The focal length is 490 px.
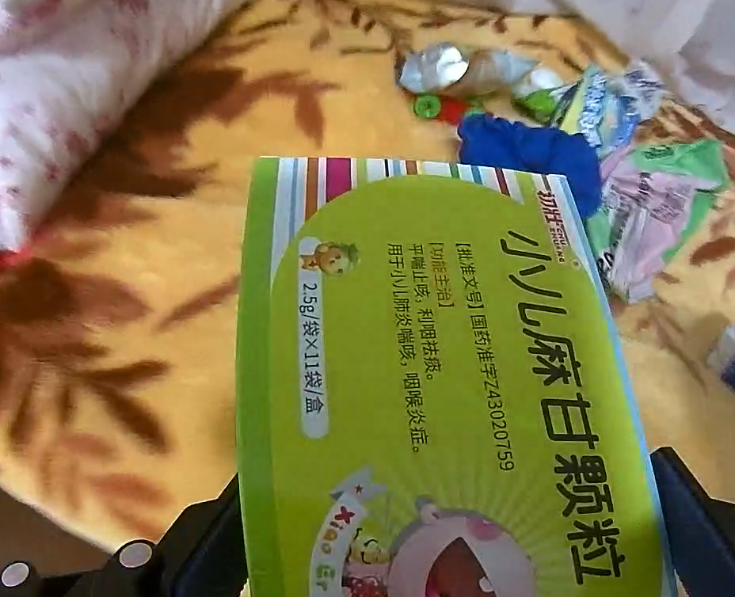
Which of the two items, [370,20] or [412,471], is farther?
[370,20]

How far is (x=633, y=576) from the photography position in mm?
73

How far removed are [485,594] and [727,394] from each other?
0.868 feet

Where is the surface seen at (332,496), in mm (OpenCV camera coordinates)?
(-7, 34, 81)

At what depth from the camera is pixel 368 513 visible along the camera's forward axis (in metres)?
0.079

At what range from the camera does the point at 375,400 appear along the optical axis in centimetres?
9.0

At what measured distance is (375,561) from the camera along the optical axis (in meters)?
0.075

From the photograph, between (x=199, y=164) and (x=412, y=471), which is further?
(x=199, y=164)

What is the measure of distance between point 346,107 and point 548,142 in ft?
0.558

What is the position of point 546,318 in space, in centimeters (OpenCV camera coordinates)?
(3.9, 0.4, 10.1)

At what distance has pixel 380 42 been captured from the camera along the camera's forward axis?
0.452m

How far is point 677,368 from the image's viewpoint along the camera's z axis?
25.2 cm

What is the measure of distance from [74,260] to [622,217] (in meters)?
0.324

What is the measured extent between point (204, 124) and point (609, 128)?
1.016 feet

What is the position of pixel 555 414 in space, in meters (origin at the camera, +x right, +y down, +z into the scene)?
(0.037, 0.023, 0.090)

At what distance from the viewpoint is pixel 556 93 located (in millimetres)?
384

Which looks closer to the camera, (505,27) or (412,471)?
(412,471)

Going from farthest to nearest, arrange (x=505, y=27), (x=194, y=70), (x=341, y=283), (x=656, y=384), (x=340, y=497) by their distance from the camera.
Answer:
(x=505, y=27), (x=194, y=70), (x=656, y=384), (x=341, y=283), (x=340, y=497)

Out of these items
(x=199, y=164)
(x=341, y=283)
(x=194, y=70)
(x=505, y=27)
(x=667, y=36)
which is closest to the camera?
(x=341, y=283)

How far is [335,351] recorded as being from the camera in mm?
95

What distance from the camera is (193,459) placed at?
18.6 cm

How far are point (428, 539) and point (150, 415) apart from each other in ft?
0.526

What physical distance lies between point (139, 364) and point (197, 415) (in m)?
0.042
